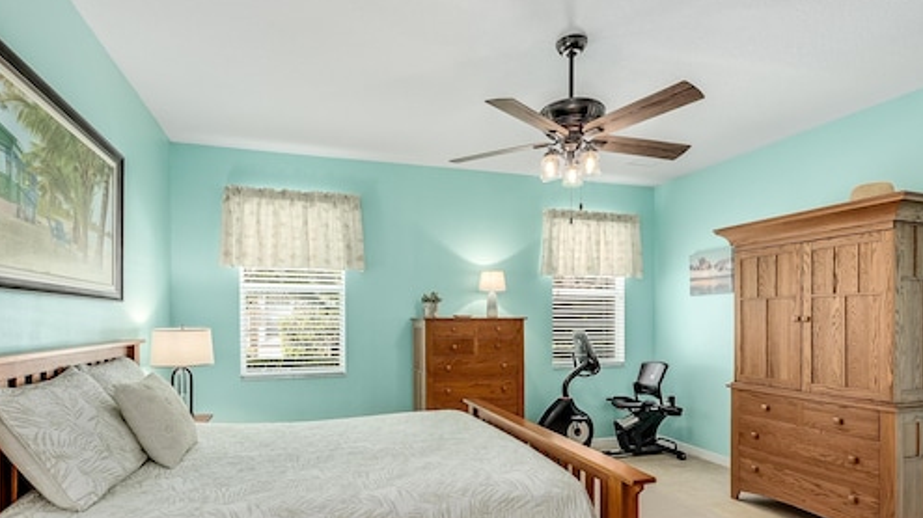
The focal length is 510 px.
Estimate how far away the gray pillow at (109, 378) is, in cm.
237.5
